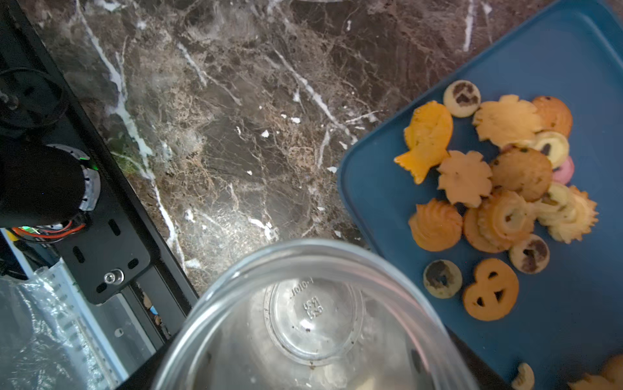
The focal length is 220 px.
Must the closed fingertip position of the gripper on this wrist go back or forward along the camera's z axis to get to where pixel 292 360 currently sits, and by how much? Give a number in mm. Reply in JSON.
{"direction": "back", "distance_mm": 29}

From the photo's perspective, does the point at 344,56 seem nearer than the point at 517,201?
No

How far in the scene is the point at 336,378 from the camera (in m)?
0.060

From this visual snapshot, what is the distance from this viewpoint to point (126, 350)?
0.195 metres

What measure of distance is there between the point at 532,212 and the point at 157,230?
1.038ft

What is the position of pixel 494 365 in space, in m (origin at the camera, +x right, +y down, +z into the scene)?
(0.158, 0.131, 0.185)

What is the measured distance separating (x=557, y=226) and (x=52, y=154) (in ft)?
1.310

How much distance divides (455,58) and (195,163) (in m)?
0.252

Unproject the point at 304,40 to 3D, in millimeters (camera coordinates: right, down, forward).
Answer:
(-4, -138, 201)

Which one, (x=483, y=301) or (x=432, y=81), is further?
(x=432, y=81)

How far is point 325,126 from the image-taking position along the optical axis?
7.81 inches

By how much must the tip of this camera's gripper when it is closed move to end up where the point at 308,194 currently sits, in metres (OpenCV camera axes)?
(0.000, -0.055, 0.102)

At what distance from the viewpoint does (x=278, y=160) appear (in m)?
0.199

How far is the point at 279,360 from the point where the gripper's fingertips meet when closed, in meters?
0.023

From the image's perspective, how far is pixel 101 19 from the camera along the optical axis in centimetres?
20.6

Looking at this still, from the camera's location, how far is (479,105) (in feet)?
0.615

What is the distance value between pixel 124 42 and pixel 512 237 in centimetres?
37.5

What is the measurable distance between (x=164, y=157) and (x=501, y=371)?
344mm

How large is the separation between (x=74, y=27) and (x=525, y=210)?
0.425m

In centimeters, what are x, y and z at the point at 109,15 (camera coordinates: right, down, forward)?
(-18.8, -16.4, 20.6)

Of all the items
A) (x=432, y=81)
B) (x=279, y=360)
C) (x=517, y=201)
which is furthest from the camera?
(x=432, y=81)

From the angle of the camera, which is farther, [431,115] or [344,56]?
[344,56]

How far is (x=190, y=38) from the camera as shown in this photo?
0.669 feet

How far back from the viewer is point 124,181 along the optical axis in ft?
0.657

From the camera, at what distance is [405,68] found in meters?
0.198

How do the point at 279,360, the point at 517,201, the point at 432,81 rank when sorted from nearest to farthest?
the point at 279,360
the point at 517,201
the point at 432,81

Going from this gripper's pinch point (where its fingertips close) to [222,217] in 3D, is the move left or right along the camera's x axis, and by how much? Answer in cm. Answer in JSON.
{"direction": "left", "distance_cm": 7.9}
